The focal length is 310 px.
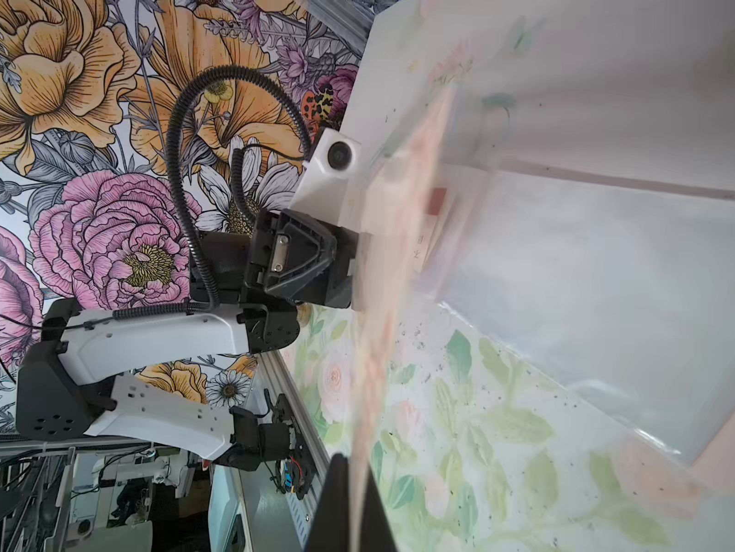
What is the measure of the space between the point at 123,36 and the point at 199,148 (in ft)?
0.63

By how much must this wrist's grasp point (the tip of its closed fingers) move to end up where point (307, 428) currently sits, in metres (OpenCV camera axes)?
(-0.105, 0.206, 0.456)

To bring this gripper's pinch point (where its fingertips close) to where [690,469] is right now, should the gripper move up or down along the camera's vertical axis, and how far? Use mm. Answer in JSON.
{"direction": "down", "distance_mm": 55}

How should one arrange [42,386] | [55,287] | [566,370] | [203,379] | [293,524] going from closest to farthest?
[566,370] → [42,386] → [293,524] → [55,287] → [203,379]

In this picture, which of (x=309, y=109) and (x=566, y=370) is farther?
(x=309, y=109)

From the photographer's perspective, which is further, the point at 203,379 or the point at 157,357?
the point at 203,379

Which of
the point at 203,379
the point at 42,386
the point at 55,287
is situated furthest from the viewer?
the point at 203,379

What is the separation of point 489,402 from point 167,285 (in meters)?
0.69

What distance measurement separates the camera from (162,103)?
1.889 feet

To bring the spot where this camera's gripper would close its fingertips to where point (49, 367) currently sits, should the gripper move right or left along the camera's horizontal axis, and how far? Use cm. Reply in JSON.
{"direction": "left", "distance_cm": 29.7}

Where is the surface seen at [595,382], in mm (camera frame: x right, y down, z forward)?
(167, 74, 236)

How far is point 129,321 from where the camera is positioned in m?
0.32

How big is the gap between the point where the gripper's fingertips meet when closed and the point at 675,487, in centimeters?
23.3

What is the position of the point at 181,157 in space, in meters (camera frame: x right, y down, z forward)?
(-0.382, -0.225, 0.615)

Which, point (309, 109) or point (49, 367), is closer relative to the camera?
point (49, 367)

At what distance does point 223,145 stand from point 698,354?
2.431ft

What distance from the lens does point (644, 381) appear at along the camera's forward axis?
0.710 feet

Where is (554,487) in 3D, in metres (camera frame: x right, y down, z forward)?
(0.147, 0.155, 0.247)

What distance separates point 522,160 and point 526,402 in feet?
0.71

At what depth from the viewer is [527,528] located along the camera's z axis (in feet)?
0.84

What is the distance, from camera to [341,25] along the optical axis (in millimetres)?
688

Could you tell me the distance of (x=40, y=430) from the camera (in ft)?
0.94

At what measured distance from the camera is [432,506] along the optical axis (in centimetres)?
32.6

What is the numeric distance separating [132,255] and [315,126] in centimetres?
48.1

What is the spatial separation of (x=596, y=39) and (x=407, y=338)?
32.9 cm

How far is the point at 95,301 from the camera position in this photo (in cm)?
61.2

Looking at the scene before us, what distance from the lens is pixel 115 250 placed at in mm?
604
